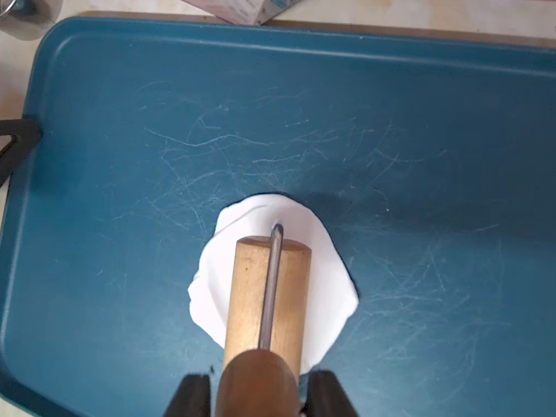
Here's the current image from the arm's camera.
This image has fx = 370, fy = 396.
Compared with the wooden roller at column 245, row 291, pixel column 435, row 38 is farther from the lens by 0.044 m.
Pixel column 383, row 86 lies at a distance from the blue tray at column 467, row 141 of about 0.053 m.
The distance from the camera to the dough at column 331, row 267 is 0.217 m.
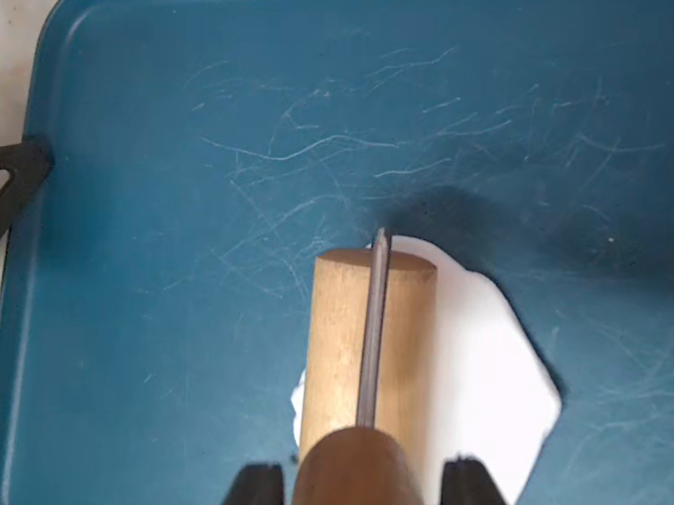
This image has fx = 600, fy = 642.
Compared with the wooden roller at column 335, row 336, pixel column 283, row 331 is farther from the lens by 0.058 m.
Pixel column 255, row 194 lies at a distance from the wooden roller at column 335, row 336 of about 0.081 m.
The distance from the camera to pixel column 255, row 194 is 0.228 m.
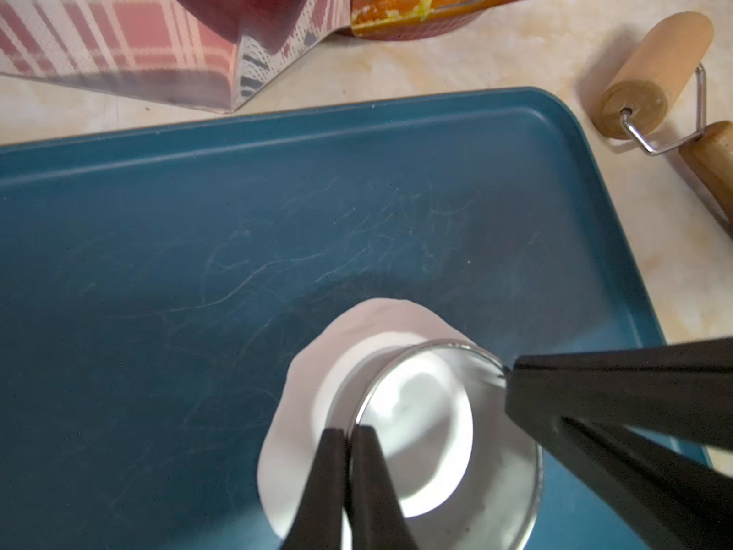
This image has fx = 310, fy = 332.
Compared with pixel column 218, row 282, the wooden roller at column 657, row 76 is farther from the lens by 0.074 m.
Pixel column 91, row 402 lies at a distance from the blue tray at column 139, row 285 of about 0.045 m.
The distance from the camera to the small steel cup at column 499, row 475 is 0.121 m.
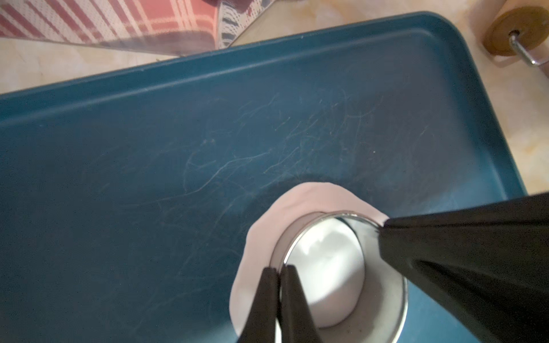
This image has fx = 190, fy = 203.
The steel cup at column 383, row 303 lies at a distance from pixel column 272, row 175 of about 0.091 m.
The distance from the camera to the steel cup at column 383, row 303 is 0.107 m.
